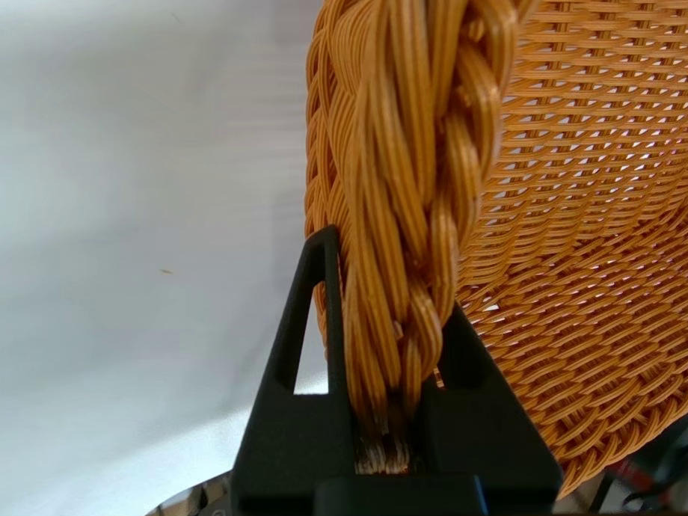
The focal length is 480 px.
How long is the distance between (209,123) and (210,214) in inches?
1.44

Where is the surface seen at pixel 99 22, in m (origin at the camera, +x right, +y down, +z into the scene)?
(-0.075, -0.072, 0.145)

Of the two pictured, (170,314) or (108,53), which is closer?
(108,53)

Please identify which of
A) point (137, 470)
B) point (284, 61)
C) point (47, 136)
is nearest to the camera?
point (47, 136)

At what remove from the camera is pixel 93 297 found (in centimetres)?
18.1

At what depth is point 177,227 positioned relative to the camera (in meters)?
0.190

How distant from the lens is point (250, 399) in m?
0.250

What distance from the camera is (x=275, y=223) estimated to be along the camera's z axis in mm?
214

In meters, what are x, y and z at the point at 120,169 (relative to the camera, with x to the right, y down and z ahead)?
(-0.079, -0.031, 0.168)

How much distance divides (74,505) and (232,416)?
0.264ft

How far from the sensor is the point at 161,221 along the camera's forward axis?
185 mm

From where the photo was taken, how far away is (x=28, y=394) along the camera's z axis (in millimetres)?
181

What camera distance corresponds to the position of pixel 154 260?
19.0cm

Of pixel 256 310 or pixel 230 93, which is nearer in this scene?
pixel 230 93

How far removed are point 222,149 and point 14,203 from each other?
0.239ft

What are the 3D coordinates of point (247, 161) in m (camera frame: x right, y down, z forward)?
(-0.039, -0.039, 0.195)

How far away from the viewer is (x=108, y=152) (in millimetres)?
163

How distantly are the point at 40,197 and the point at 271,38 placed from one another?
0.324ft

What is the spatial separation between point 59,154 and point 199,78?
54mm

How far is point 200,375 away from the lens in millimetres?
226

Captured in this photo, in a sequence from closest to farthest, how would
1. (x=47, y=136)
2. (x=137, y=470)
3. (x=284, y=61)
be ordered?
(x=47, y=136)
(x=284, y=61)
(x=137, y=470)

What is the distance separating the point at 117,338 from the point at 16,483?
7.5cm

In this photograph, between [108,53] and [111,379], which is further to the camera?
[111,379]
